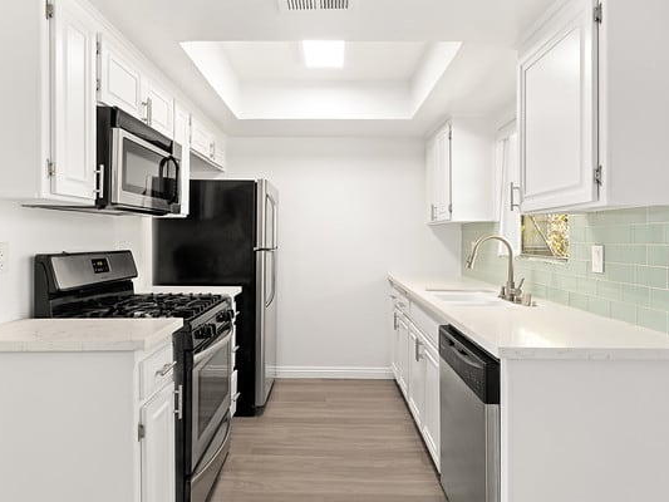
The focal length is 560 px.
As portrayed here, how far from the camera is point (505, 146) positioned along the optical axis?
4.13 meters

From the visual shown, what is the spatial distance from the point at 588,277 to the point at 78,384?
2208 millimetres

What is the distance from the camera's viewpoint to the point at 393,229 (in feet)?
16.9

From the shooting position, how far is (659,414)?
5.83 feet

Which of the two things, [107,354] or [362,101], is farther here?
[362,101]

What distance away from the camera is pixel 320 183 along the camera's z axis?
511 cm

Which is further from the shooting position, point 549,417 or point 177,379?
point 177,379

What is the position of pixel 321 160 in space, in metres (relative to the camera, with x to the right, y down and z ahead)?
(-0.12, -0.83, 5.11)

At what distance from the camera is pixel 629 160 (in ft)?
5.87

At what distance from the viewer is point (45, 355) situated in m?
1.75

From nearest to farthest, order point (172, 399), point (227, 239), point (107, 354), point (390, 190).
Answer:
point (107, 354) → point (172, 399) → point (227, 239) → point (390, 190)

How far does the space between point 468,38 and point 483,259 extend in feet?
7.45

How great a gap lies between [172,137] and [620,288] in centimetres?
245

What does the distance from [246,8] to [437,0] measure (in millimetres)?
761

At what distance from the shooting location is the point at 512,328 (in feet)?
6.93

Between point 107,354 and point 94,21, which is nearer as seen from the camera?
point 107,354

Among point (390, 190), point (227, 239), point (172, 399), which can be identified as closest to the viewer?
point (172, 399)

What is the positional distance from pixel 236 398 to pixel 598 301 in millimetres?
2272

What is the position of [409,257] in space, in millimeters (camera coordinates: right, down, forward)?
(693, 64, 5162)

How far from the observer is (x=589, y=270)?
263 centimetres

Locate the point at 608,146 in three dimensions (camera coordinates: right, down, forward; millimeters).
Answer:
(866, -332, 1792)

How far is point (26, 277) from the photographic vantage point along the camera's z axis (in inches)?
88.9

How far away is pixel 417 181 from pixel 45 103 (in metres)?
3.73
